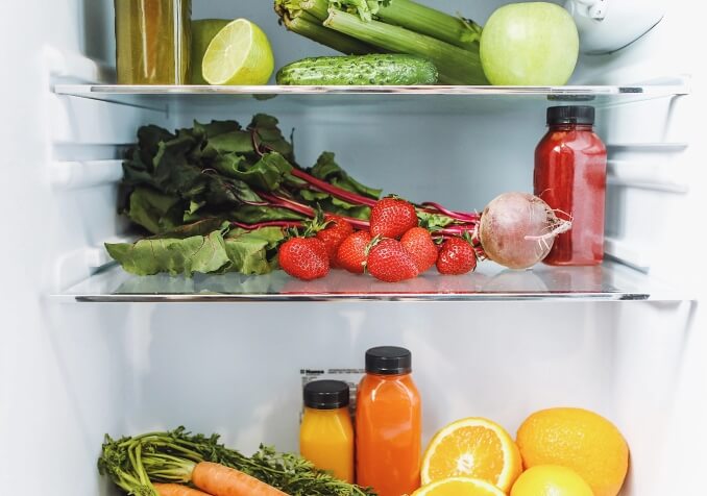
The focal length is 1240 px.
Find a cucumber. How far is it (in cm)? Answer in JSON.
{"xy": [360, 71], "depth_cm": 98.2}
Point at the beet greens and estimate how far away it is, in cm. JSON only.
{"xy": [235, 198], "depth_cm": 104.1}
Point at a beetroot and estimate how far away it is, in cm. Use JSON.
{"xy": [518, 229], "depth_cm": 96.7}
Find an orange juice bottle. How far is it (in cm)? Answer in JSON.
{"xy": [327, 428], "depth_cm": 105.4}
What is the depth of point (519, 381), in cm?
112.6
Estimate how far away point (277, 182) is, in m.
1.05
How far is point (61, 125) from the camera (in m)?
0.94
